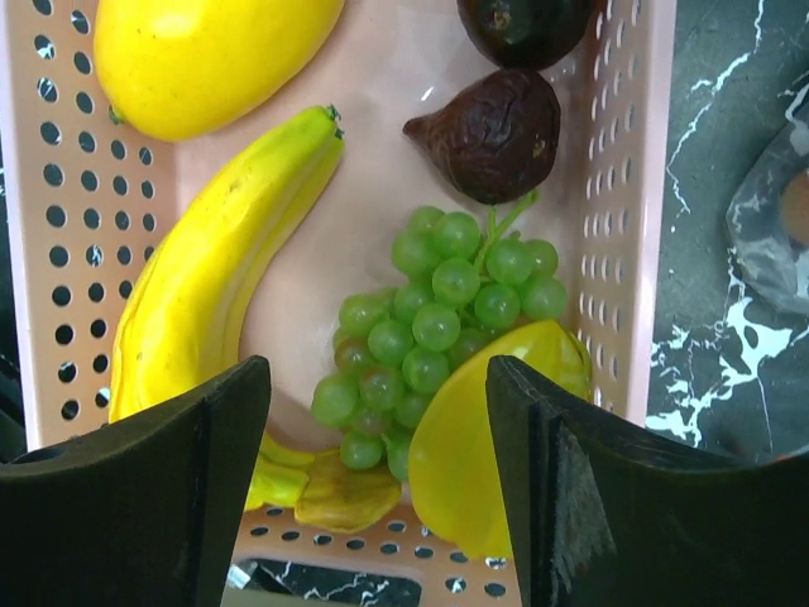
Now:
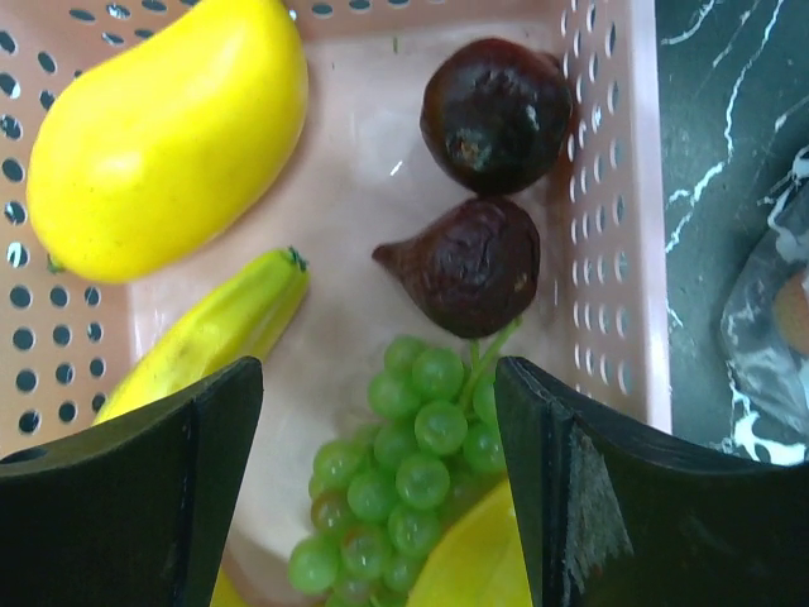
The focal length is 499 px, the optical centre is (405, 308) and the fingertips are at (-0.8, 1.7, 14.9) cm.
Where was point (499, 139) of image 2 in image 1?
[530, 8]
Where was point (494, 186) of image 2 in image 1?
[522, 58]
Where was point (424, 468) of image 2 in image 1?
[437, 316]
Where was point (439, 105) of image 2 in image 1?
out of view
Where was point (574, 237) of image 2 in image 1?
[594, 114]
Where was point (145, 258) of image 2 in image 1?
[197, 116]
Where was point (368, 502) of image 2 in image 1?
[386, 346]
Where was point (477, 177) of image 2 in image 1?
[505, 50]
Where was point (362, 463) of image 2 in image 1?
[382, 313]
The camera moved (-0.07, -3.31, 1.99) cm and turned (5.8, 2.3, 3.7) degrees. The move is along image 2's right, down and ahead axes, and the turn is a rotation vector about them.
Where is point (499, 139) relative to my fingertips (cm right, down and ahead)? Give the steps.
In image 1: (530, 8)
Lens distortion: small
Corrected for the turn = (530, 8) rotated by (-5.8, -2.3, -3.7) degrees = (486, 69)
Disparity in y = 69 - 139 = -70 px
Pixels from centre = 69 - 308 = -239 px
Depth = (focal length * move down - pixels from centre * move ahead) / disparity = (499 * (-3.31) - (-239) * 1.99) / (-70) = (-1651.69 - (-475.61)) / (-70) = -1176.08 / (-70) = 16.8 cm
Right of the camera = (x - centre x) * depth / focal length = (499 - 405) * 16.8 / 499 = 3.2 cm
Down from the camera = (y - centre y) * depth / focal length = (139 - 308) * 16.8 / 499 = -5.7 cm
Offset = (right, down, depth) - fingertips = (3.2, -5.7, 16.8) - (-0.8, 1.7, 14.9) = (4.0, -7.4, 1.9) cm
Between the fingers? no
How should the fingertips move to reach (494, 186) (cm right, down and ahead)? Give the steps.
In image 1: (522, 58)
Lens distortion: small
Corrected for the turn = (522, 58) rotated by (-5.8, -2.3, -3.7) degrees = (483, 114)
Disparity in y = 114 - 186 = -72 px
Pixels from centre = 114 - 308 = -194 px
Depth = (focal length * move down - pixels from centre * move ahead) / disparity = (499 * (-3.31) - (-194) * 1.99) / (-72) = (-1651.69 - (-386.06)) / (-72) = -1265.63 / (-72) = 17.6 cm
Right of the camera = (x - centre x) * depth / focal length = (494 - 405) * 17.6 / 499 = 3.1 cm
Down from the camera = (y - centre y) * depth / focal length = (186 - 308) * 17.6 / 499 = -4.3 cm
Offset = (right, down, depth) - fingertips = (3.1, -4.3, 17.6) - (-0.8, 1.7, 14.9) = (3.9, -6.0, 2.7) cm
Between the fingers? no
